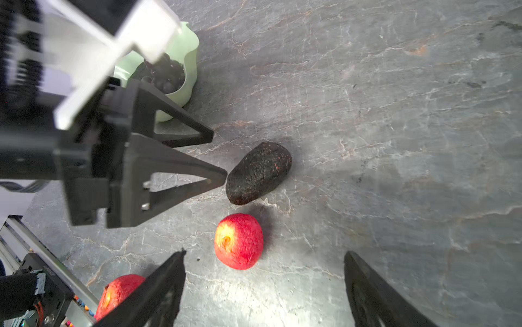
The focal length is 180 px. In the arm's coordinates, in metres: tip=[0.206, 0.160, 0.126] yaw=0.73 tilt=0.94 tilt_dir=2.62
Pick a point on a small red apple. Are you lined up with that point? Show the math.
Small red apple: at (238, 240)
Going straight down, the gripper lands at: (305, 250)
Offset right in the image: about -0.054 m
Offset up in the image: about 0.009 m
Image right, in the arm's axes = (cos(yaw), sin(yaw)) = (cos(0.73), sin(0.73)) = (0.745, 0.667)
Image up, in the arm's axes = (-sin(yaw), cos(yaw)) = (-0.667, 0.745)
Move = offset right * image right + offset up * image up = -0.054 * (0.745, 0.667) + 0.009 * (-0.667, 0.745) = (-0.046, -0.029) m
New position = tip + move = (0.206, 0.160) + (-0.046, -0.029) = (0.160, 0.131) m
Distance to move = sqrt((-0.046)^2 + (-0.029)^2) = 0.054 m
Lined up (within 0.02 m)? 0.054 >= 0.02, so no
